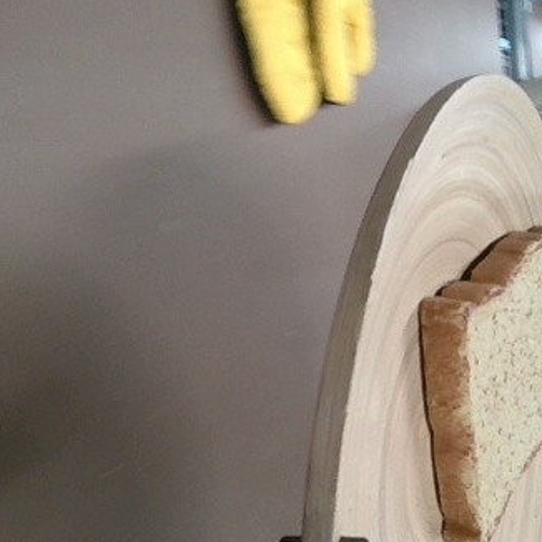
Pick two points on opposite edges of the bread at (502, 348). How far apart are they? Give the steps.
True size ≈ 12.2 cm
Edge pixels: (502, 236), (502, 514)
Apparent size = 514 - 236 = 278 px
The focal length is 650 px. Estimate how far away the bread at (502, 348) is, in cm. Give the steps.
Distance from the camera = focal length × true size / apparent size = 650 × 12.2 / 278 = 28.5 cm
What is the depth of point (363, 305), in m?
0.146
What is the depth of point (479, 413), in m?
0.254
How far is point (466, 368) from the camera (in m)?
0.238
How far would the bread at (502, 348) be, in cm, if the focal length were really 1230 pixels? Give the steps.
Distance from the camera = focal length × true size / apparent size = 1230 × 12.2 / 278 = 54.0 cm
